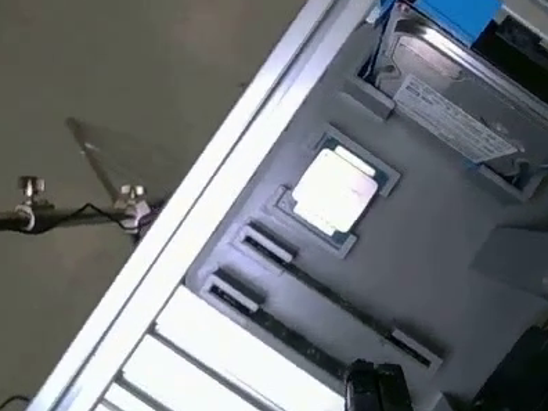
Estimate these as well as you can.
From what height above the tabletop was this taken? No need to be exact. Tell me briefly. The camera is 0.35m above the tabletop.
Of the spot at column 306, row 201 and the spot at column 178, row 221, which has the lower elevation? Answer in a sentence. Of the spot at column 306, row 201 and the spot at column 178, row 221, the spot at column 178, row 221 is lower.
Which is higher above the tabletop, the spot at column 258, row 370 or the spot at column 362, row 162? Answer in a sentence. Of the spot at column 258, row 370 and the spot at column 362, row 162, the spot at column 362, row 162 is higher.
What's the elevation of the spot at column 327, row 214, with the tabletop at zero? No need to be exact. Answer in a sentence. Relative to the tabletop, the height of the spot at column 327, row 214 is 0.02m.
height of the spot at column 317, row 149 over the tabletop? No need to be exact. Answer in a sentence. Measured up from the tabletop, the spot at column 317, row 149 is at 0.02m.
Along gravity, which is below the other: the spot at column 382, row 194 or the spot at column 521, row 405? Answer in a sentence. Of the spot at column 382, row 194 and the spot at column 521, row 405, the spot at column 382, row 194 is lower.
